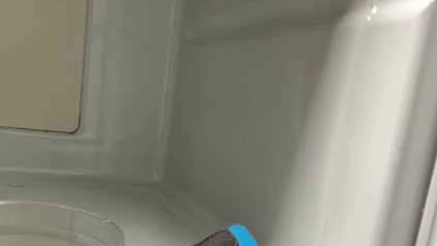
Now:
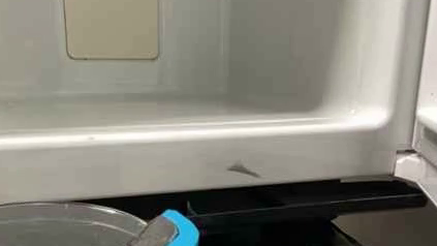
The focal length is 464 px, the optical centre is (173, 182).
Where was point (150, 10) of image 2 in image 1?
[68, 58]
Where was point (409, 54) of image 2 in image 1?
[396, 233]
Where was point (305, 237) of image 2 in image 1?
out of view
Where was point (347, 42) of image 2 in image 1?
[307, 179]
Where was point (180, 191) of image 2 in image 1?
out of view
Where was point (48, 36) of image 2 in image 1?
out of view
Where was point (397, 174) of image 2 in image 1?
out of view
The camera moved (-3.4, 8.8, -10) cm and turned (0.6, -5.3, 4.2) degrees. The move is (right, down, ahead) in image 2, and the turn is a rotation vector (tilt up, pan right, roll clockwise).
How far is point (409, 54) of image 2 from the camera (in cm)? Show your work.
Match in image 1: (396, 233)
Lens distortion: small
With the camera's turn undone = (396, 233) rotated by (-0.6, 5.3, -4.2) degrees = (455, 222)
Disparity in y = 222 - 54 = 168 px
Pixels from centre = 222 - 182 = 40 px
Depth = (focal length × move down - pixels from centre × move ahead) / disparity = (464 × 8.8 - 40 × (-10)) / 168 = (4083.2 - (-400)) / 168 = 4483.2 / 168 = 26.7 cm
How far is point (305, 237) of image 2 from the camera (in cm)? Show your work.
Match in image 1: out of view, so can't triangulate
Depth ≈ 29.2 cm
